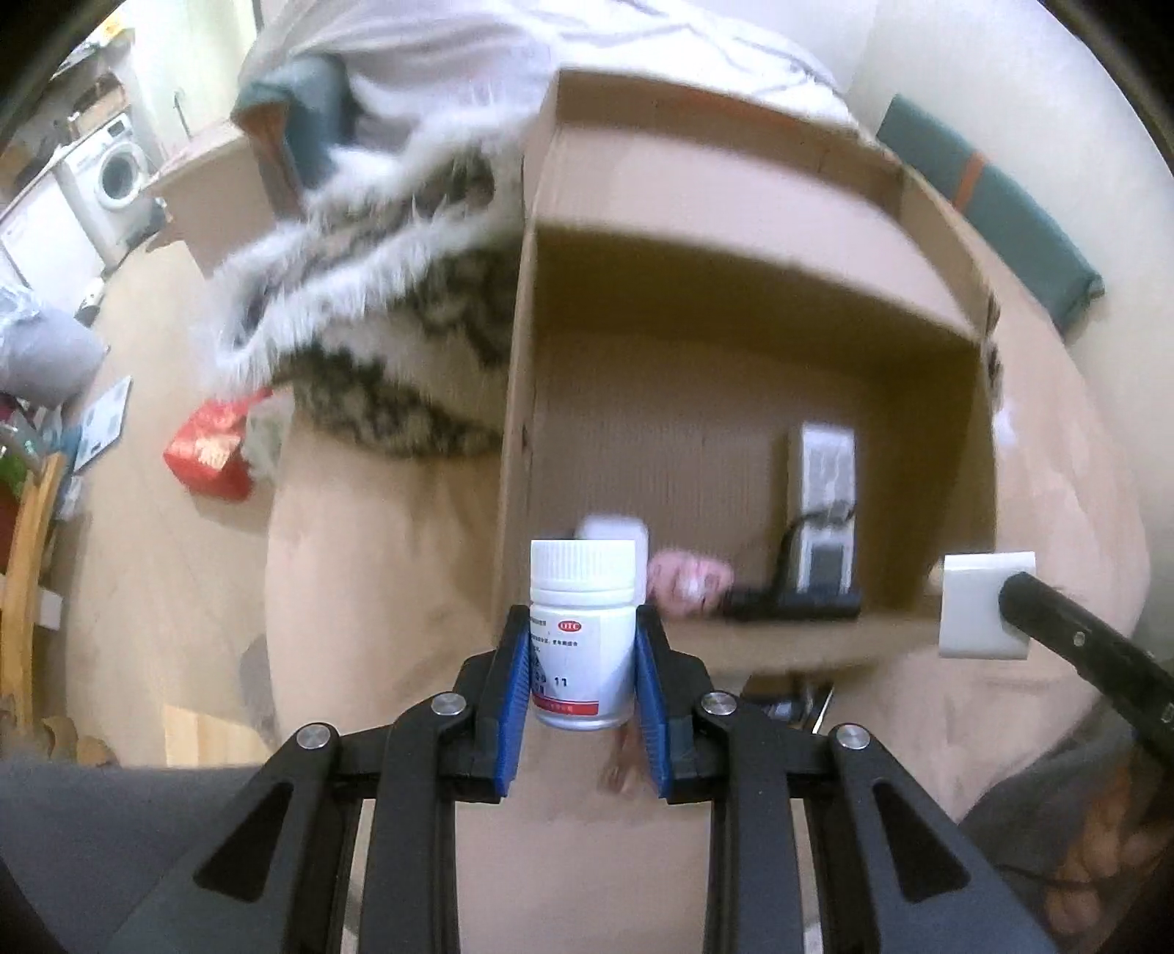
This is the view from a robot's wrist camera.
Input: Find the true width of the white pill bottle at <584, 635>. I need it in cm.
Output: Approximately 2.6cm.
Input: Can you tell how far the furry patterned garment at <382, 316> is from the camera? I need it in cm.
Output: 22.6cm from the camera.
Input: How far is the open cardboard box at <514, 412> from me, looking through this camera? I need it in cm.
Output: Close to 16.7cm.
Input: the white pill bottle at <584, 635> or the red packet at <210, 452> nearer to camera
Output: The white pill bottle is the nearer one.
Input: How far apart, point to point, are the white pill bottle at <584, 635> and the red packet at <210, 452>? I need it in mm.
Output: Just about 907mm.
